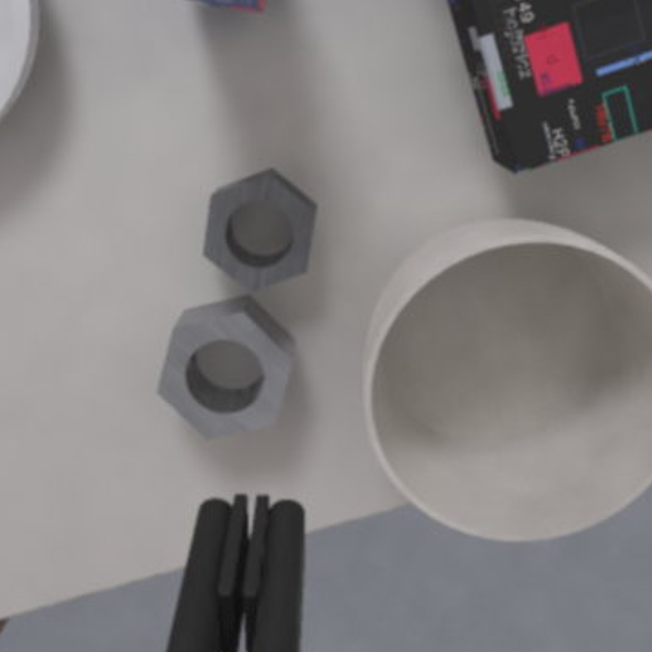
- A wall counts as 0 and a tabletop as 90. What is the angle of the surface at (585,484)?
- roughly 3°
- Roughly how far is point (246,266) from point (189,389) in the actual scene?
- roughly 4cm
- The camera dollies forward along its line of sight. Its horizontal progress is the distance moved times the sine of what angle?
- roughly 18°
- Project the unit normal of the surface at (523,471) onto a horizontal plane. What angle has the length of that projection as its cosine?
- roughly 7°
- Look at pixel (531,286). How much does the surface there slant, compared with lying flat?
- roughly 0°
